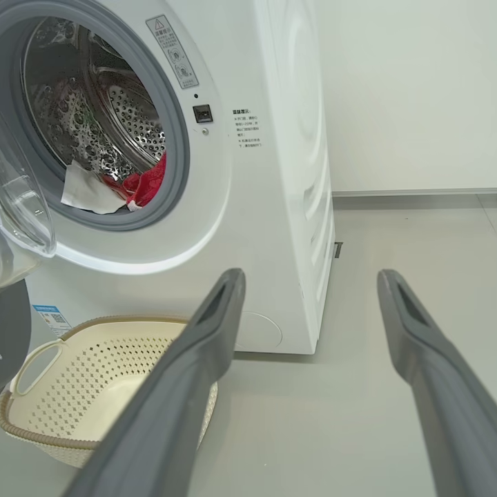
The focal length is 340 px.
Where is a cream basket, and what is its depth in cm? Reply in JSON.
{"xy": [56, 413], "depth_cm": 53.3}
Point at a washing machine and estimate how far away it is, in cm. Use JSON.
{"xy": [206, 56], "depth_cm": 36.6}
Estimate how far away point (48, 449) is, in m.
0.432
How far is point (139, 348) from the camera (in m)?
0.614
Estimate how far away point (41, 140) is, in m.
0.544
